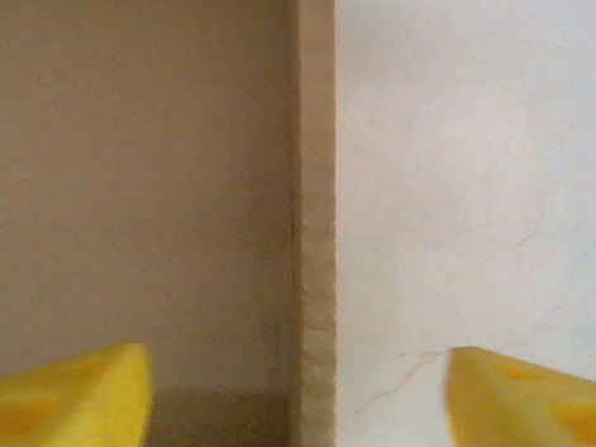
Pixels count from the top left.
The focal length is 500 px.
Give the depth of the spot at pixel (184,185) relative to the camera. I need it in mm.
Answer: around 151 millimeters
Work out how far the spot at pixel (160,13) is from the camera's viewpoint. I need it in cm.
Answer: around 14.6 centimeters
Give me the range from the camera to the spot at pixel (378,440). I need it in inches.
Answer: around 6.3 inches
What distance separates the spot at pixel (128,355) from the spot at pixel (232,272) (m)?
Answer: around 0.069 meters
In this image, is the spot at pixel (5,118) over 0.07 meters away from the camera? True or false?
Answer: true
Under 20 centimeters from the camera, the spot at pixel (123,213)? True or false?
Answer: true
